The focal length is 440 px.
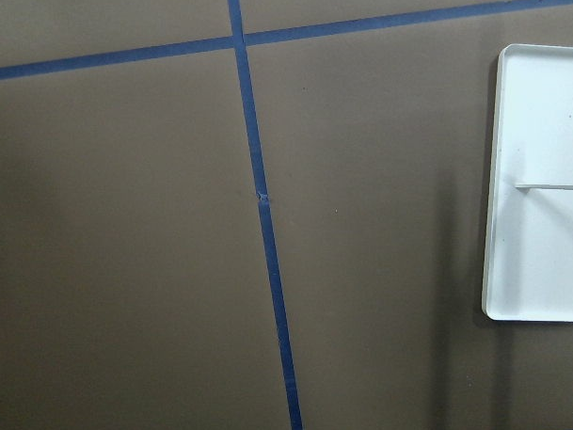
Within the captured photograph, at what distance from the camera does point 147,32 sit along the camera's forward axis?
0.370 metres

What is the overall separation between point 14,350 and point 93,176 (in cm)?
16.9

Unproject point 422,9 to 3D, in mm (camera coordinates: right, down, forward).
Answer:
(117, -177, 377)

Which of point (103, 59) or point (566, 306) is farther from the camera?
point (566, 306)

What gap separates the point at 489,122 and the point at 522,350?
0.208 m

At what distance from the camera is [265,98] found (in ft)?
1.237

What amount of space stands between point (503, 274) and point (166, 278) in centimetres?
30.0

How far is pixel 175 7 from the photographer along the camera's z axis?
1.214ft

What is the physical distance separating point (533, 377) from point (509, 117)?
9.36 inches

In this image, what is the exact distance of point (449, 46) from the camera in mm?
380

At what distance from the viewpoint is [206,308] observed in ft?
1.266

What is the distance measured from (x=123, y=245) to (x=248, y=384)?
0.166 m

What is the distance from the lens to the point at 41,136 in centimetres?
37.2

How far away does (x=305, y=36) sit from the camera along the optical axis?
37.5cm

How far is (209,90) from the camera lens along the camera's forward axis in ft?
1.230

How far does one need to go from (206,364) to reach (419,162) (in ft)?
0.852

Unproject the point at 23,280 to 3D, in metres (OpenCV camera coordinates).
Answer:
(-0.228, 0.057, 0.379)

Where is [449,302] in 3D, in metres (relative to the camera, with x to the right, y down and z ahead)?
(0.146, 0.079, 0.393)

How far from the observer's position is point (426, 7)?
0.377 metres
